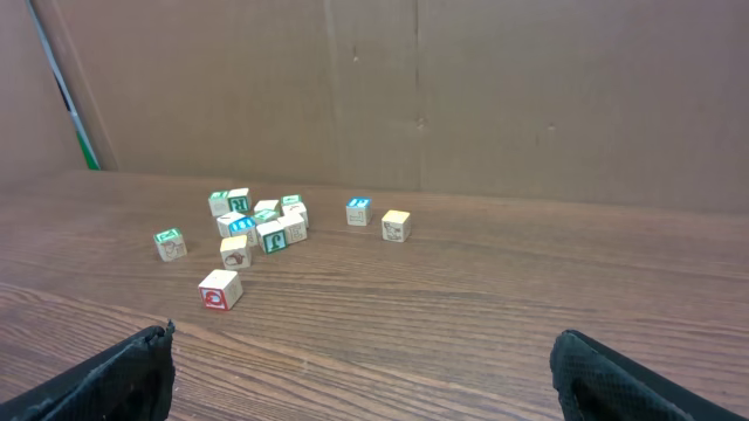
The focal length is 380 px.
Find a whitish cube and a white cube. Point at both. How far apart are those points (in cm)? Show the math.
Whitish cube: at (357, 206), depth ≈ 53.8 cm
White cube: at (396, 220), depth ≈ 49.3 cm
Gap across the image ≈ 5.5 cm
Depth gap = 53.8 - 49.3 = 4.5 cm
Total distance = √(gap across the image² + depth gap²) = √(5.5² + 4.5²) = 7.1 cm
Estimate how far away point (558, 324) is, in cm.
34.7
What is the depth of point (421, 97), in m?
0.585
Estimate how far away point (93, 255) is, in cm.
53.0
